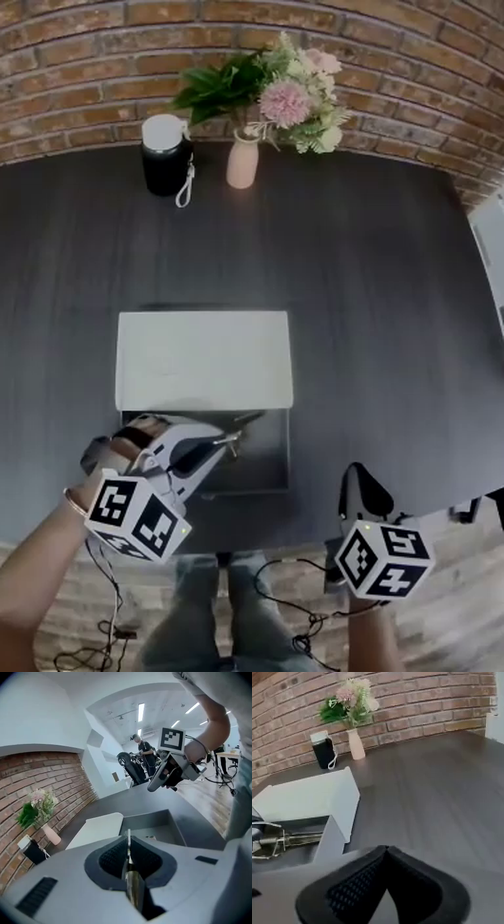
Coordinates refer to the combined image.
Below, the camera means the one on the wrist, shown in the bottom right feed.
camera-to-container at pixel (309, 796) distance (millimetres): 267
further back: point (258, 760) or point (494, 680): point (258, 760)
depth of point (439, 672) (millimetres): 490
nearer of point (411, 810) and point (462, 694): point (411, 810)
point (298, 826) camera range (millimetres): 241
